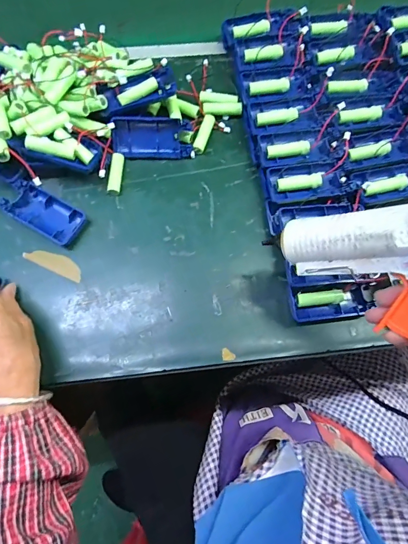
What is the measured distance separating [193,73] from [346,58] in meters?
0.199

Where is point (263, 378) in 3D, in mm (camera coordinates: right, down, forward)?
(106, 189, 615)

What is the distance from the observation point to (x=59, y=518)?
11.66 inches

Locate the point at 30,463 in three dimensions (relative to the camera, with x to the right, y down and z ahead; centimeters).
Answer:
(-13.3, 14.7, 26.7)

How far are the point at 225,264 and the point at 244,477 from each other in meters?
0.248

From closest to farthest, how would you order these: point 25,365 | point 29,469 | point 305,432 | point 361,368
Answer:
point 29,469 → point 25,365 → point 305,432 → point 361,368

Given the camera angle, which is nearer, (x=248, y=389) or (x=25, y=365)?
(x=25, y=365)

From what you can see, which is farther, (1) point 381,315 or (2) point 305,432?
(2) point 305,432

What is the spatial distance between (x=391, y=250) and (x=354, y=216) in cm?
3.5

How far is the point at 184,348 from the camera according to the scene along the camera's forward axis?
36.3 cm

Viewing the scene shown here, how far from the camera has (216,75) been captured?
466 mm

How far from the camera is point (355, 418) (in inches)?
20.40

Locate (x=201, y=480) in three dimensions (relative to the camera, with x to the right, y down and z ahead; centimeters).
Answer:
(-0.4, 27.8, 46.4)

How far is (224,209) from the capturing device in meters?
0.413

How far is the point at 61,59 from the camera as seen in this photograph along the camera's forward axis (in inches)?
15.45

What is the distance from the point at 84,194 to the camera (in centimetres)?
41.2

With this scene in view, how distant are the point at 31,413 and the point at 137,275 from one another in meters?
0.164

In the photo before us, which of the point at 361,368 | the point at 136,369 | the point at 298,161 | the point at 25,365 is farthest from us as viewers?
the point at 361,368

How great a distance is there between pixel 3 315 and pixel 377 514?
0.356 meters

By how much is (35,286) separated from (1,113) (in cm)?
19.1

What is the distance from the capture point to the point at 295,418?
1.761 feet

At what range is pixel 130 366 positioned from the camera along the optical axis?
35.2 centimetres

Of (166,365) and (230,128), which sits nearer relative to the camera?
(166,365)
